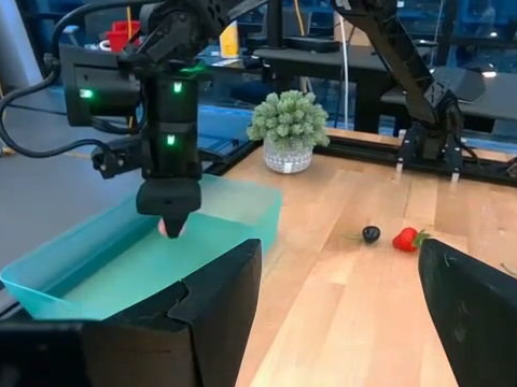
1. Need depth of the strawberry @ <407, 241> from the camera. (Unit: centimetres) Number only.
46.8
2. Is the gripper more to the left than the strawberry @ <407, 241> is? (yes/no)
Yes
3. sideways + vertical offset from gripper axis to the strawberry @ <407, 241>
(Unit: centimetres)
right by 11.8, down by 16.0
